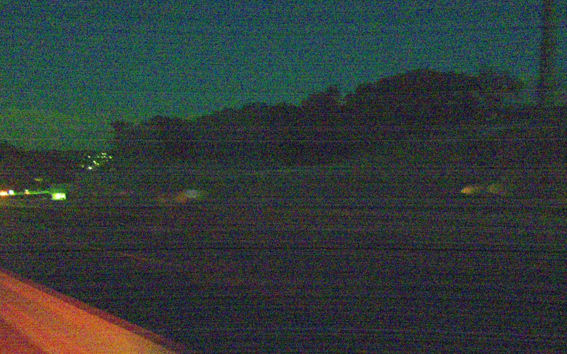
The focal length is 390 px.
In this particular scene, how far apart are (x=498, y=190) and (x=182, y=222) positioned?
190 feet

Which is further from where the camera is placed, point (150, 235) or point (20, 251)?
point (150, 235)

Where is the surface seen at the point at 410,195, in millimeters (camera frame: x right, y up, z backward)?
(22206, -3125, -68579)

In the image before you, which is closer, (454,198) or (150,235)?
(150,235)

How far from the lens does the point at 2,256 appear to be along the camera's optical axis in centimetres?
912

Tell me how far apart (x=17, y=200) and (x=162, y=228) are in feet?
77.0

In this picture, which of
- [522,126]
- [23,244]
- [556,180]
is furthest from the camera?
[522,126]

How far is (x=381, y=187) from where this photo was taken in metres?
75.4

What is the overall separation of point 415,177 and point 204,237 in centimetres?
6903

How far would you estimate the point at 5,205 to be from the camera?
33.4 meters

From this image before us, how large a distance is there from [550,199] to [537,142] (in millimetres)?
18188

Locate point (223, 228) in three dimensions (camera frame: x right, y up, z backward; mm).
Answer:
(-2203, -1838, -14324)

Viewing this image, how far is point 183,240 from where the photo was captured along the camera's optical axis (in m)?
12.0

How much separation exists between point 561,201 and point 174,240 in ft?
190

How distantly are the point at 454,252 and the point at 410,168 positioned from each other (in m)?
73.5

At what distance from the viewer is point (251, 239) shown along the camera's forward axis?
11543mm

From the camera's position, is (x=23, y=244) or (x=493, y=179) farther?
(x=493, y=179)

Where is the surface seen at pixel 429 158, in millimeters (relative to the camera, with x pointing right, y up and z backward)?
(29411, 3706, -79290)

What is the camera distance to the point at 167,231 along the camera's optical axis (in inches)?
577

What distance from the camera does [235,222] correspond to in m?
12.4

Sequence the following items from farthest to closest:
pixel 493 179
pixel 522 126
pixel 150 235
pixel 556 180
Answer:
pixel 522 126, pixel 493 179, pixel 556 180, pixel 150 235

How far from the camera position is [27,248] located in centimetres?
1043

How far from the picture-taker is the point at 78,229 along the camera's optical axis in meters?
15.9
